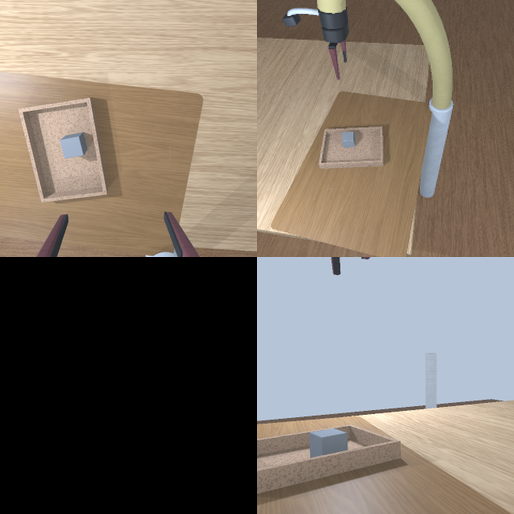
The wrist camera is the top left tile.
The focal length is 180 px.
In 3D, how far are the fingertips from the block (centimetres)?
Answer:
Approx. 22.3 cm.
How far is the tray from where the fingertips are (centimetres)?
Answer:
Approx. 29.2 cm.
